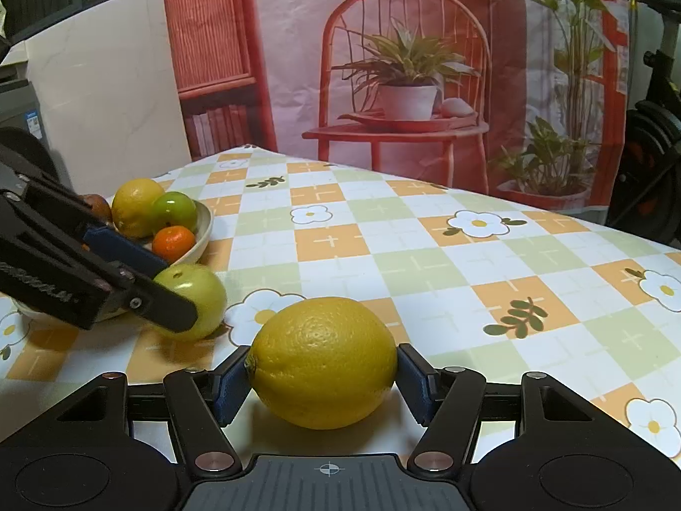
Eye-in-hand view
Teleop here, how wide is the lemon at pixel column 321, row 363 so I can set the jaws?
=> 4.9 cm
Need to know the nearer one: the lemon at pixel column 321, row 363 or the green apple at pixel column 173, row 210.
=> the lemon
